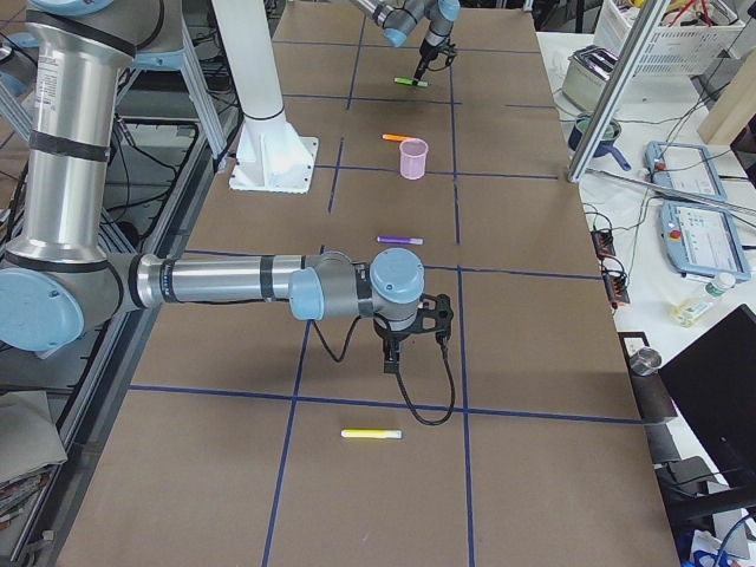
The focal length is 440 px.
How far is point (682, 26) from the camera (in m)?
1.788
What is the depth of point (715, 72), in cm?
257.1
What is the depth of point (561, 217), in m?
1.354
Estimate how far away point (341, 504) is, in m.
0.897
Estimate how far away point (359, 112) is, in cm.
166.1
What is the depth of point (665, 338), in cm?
122.9
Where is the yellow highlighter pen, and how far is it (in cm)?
(380, 434), 97.2 cm
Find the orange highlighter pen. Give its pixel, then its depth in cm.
(385, 136), 157.4 cm
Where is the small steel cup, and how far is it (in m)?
(645, 362), 1.092 m
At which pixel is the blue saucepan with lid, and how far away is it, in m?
(606, 145), 1.605 m
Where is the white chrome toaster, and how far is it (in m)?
(588, 71), 1.745 m
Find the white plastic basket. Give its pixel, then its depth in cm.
(671, 49), 187.8 cm
